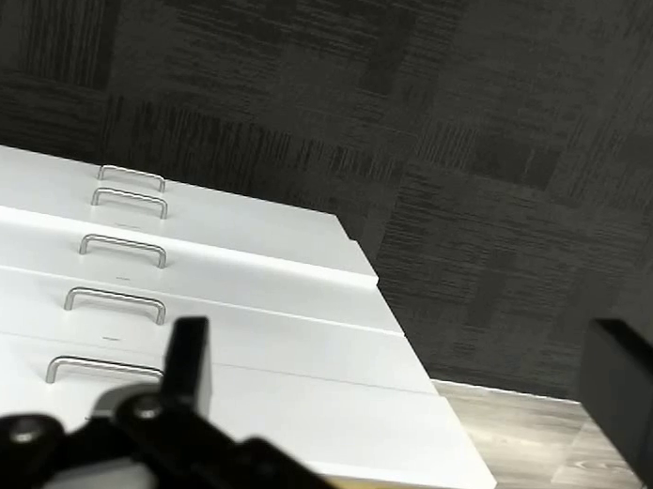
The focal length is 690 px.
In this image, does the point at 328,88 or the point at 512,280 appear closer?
the point at 328,88

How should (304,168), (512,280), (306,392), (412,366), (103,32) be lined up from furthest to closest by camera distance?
1. (512,280)
2. (304,168)
3. (103,32)
4. (412,366)
5. (306,392)

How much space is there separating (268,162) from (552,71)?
60.6cm

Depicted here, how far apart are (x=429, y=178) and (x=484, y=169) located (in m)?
0.120

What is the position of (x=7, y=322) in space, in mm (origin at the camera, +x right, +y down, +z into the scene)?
(-329, 80, 682)

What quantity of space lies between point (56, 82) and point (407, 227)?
78.0 centimetres

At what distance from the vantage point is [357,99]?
4.591ft

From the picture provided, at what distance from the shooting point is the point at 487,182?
1.539 metres

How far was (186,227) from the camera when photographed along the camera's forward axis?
3.472 feet

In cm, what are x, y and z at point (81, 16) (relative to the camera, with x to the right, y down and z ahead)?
(-43.9, -40.8, 122.0)

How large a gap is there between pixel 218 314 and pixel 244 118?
625 millimetres

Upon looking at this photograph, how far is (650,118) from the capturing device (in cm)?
155.2

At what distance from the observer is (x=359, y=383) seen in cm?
79.2

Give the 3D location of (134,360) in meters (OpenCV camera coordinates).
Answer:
(-0.197, 0.120, 0.691)

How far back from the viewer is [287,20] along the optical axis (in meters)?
1.306

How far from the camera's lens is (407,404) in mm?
785

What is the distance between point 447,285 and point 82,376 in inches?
43.85

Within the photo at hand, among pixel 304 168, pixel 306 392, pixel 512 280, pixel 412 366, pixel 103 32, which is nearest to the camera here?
pixel 306 392

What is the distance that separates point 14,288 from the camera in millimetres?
745

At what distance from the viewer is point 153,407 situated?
112 millimetres

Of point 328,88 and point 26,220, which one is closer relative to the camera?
point 26,220

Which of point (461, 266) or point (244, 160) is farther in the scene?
point (461, 266)

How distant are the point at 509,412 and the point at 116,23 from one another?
52.48 inches
